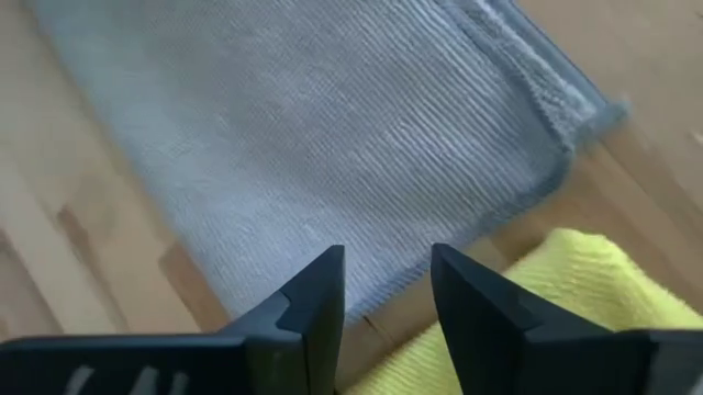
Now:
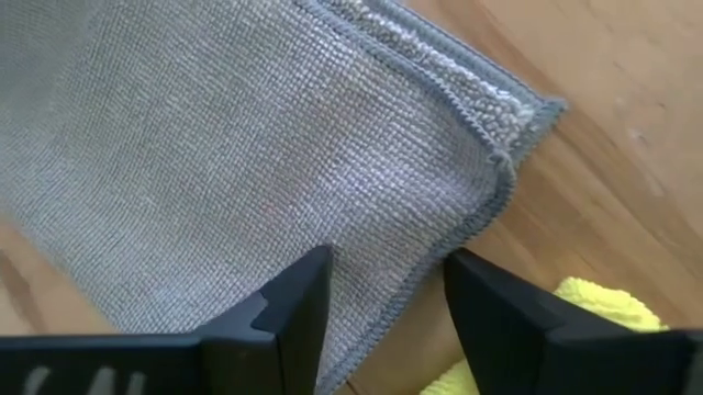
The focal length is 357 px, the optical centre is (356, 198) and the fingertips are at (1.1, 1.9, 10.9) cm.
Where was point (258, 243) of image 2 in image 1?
[316, 178]
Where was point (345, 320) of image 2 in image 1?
[382, 260]
